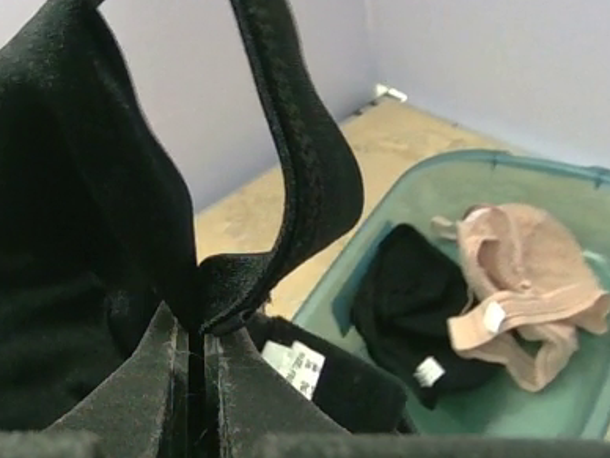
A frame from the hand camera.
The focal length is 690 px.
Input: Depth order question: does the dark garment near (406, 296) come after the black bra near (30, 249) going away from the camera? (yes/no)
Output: Yes.
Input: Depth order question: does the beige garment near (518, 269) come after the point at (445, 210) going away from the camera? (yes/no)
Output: No.
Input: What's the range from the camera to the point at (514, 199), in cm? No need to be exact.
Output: Roughly 73 cm.
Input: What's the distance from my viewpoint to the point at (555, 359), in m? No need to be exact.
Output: 0.60 m from the camera.
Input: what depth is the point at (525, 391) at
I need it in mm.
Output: 612 mm, roughly.
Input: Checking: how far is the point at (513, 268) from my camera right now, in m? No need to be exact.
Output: It's 0.64 m away.
